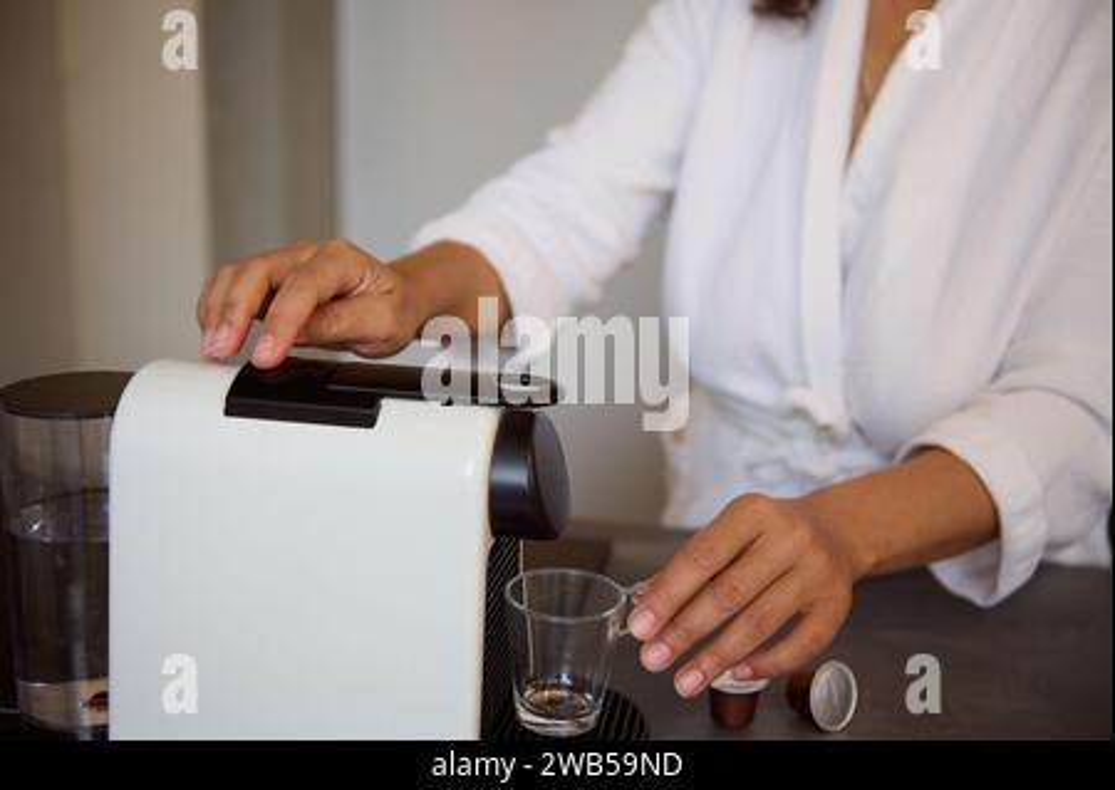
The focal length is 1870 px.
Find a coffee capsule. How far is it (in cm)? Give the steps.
Position in the image: (823, 697)
Edge pixels: (786, 684), (856, 704)
Span in pixels = √((856 - 786)² + (704 - 684)²) = 73 px
Real span ≈ 3.7 cm
Depth = focal length × real span / span in pixels = 1870 × 3.7 / 73 = 94.8 cm
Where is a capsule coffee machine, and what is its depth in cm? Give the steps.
Position in the image: (318, 548)
Edge pixels: (110, 607), (566, 484)
Span in pixels = √((566 - 110)² + (607 - 484)²) = 472 px
Real span ≈ 20.0 cm
Depth = focal length × real span / span in pixels = 1870 × 20.0 / 472 = 79.2 cm
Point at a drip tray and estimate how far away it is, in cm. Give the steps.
Position in the image: (605, 726)
Edge pixels: (491, 729), (645, 721)
Span in pixels = √((645 - 491)² + (729 - 721)²) = 154 px
Real span ≈ 7.5 cm
Depth = focal length × real span / span in pixels = 1870 × 7.5 / 154 = 91.1 cm
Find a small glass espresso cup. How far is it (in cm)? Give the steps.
Position in the image: (563, 647)
Edge pixels: (553, 736), (571, 570)
Span in pixels = √((571 - 553)² + (736 - 570)²) = 167 px
Real span ≈ 7.8 cm
Depth = focal length × real span / span in pixels = 1870 × 7.8 / 167 = 87.3 cm
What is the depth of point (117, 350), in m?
0.90
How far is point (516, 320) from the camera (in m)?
1.24
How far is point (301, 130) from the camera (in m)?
1.17
